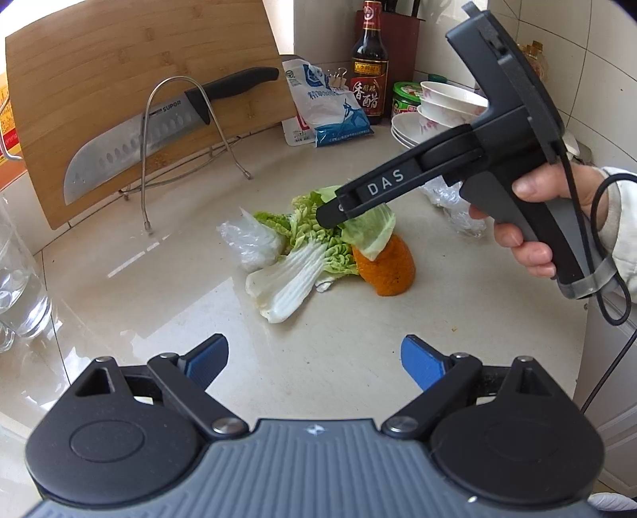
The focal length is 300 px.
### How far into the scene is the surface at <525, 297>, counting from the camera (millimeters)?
Roughly 242 millimeters from the viewpoint.

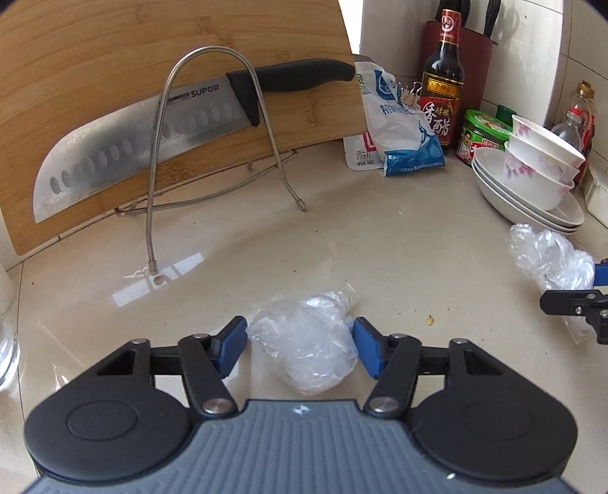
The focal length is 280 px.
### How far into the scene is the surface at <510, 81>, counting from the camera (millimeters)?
Roughly 339 millimeters from the viewpoint.

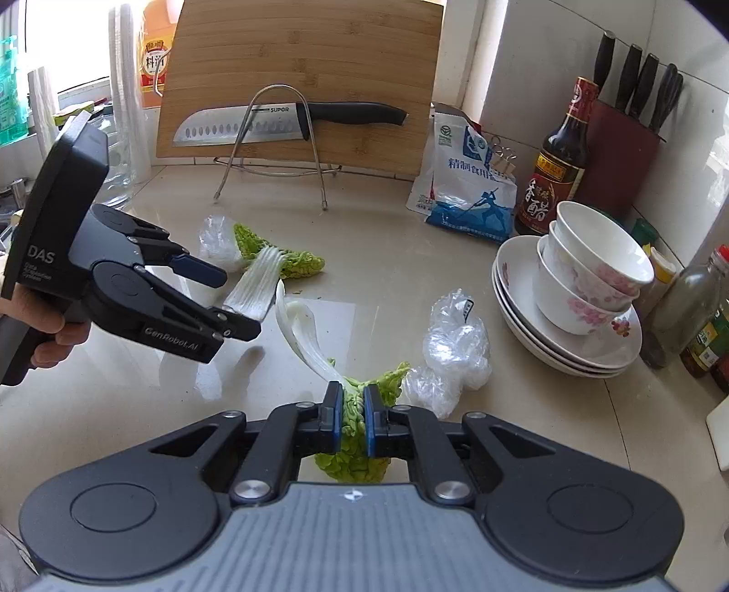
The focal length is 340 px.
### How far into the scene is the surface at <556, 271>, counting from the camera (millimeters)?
Roughly 249 millimeters from the viewpoint.

